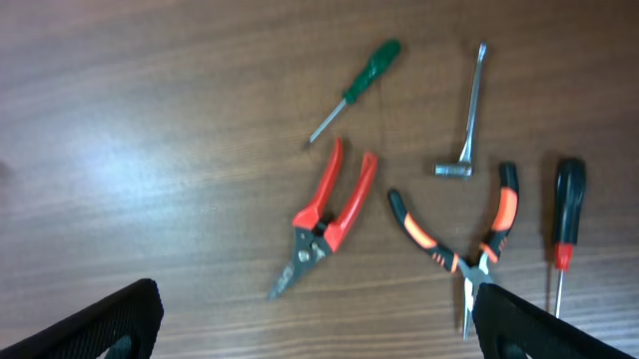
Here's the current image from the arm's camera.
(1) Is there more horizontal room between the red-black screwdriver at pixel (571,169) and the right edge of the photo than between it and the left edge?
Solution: No
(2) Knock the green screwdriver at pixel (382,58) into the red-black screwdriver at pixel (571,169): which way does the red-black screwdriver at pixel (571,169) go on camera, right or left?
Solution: Right
